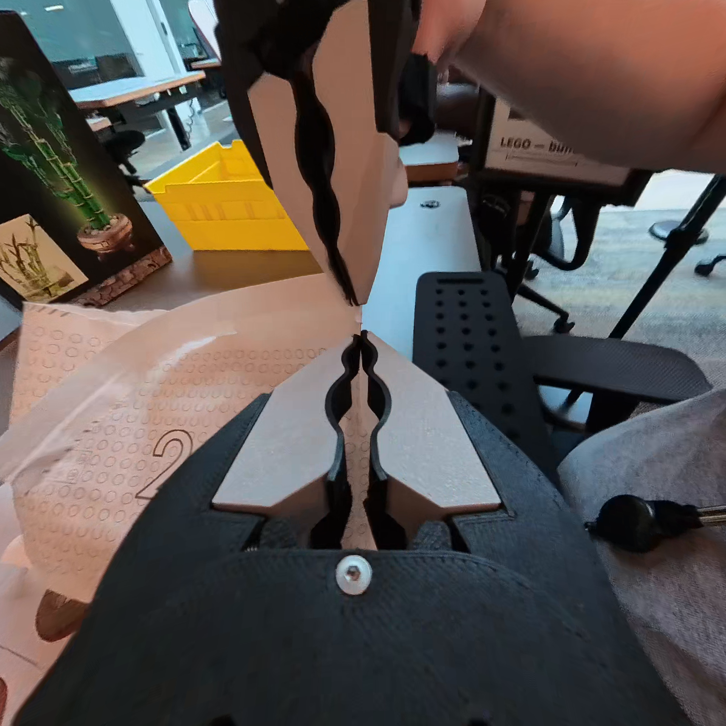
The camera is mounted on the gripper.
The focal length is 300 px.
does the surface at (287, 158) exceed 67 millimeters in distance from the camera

yes

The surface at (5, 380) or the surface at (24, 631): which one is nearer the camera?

the surface at (24, 631)

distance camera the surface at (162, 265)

470 millimeters

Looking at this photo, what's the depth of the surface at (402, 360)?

111 millimeters

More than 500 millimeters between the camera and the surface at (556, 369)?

no

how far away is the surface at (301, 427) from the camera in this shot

84 millimeters

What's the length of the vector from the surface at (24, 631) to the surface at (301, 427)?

261 millimeters

